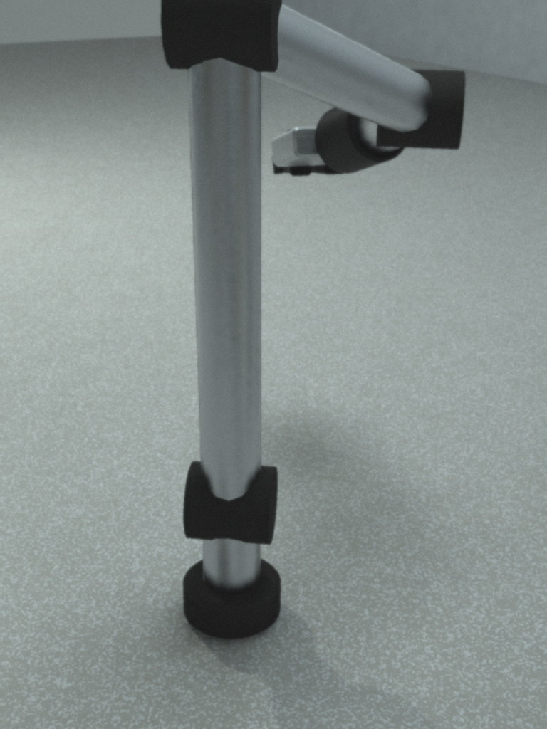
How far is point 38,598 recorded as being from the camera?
2.981 feet

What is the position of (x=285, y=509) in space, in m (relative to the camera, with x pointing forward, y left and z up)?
(1.051, -0.012, -0.149)

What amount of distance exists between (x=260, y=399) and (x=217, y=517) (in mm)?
105

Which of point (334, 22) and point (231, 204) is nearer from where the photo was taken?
point (231, 204)

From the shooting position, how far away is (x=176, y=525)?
3.349 ft

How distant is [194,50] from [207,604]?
0.447 meters

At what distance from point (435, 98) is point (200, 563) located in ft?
1.459

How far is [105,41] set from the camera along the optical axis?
484.0 cm

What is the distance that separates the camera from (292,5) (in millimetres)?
5044

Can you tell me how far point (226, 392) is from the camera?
2.538 ft

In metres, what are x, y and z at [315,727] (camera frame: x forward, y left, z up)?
(0.769, -0.032, -0.273)

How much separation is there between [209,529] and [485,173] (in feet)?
5.956

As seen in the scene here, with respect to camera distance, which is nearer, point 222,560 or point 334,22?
point 222,560

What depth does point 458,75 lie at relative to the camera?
0.845m

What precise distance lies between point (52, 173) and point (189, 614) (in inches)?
67.41

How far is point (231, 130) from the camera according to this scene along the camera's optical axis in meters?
0.680

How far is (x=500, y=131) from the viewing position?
2.938 metres

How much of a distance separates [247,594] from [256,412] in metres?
0.170

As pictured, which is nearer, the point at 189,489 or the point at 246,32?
the point at 246,32

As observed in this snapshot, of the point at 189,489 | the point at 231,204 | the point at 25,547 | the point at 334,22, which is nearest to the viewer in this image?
the point at 231,204

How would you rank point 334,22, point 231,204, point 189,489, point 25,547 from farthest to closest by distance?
point 334,22
point 25,547
point 189,489
point 231,204

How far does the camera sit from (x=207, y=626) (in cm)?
85.6

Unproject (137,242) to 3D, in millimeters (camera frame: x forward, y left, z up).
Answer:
(1895, 252, 227)
